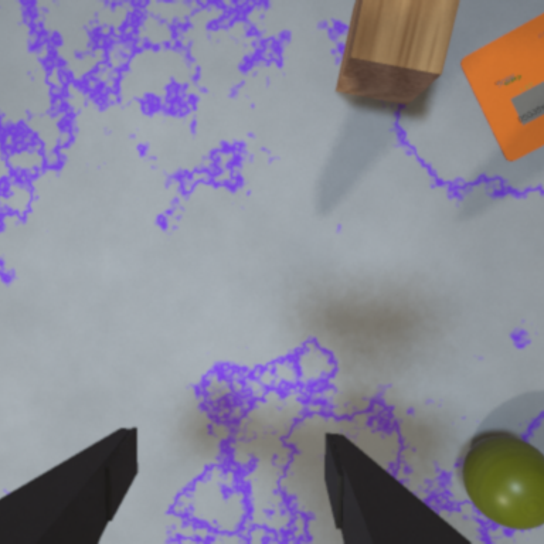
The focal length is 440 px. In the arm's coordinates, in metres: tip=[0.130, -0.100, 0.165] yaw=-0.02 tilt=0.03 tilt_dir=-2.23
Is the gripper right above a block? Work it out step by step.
Block: pixel (395, 47)
Where the gripper would land: (249, 354)
Gap right in the picture ≈ 0.056 m
Gap up in the picture ≈ 0.134 m
Picture right, in the arm's axes = (cos(yaw), sin(yaw)) = (cos(-0.02), sin(-0.02)) = (1.000, -0.020)
Picture up, in the arm's axes = (-sin(yaw), cos(yaw)) = (0.020, 1.000)
Move = gap right × picture right + gap up × picture up = 0.056 × (1.000, -0.020) + 0.134 × (0.020, 1.000) = (0.059, 0.133) m
Target = tip + move = (0.130, -0.100) + (0.059, 0.133) = (0.189, 0.033) m
Distance to move = √(0.059² + 0.133²) = 0.145 m
Lined up (within 0.02 m)? 0.145 ≥ 0.02, so no
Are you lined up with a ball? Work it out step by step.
Ball: pixel (512, 482)
Where the gripper would land: (249, 354)
Gap right in the picture ≈ 0.116 m
Gap up in the picture ≈ -0.043 m
Picture right, in the arm's axes = (cos(yaw), sin(yaw)) = (cos(-0.02), sin(-0.02)) = (1.000, -0.020)
Picture up, in the arm's axes = (-sin(yaw), cos(yaw)) = (0.020, 1.000)
Move = gap right × picture right + gap up × picture up = 0.116 × (1.000, -0.020) + (-0.043) × (0.020, 1.000) = (0.115, -0.045) m
Target = tip + move = (0.130, -0.100) + (0.115, -0.045) = (0.245, -0.145) m
Distance to move = √(0.115² + (-0.045)²) = 0.123 m
Lined up (within 0.02 m)? 0.123 ≥ 0.02, so no
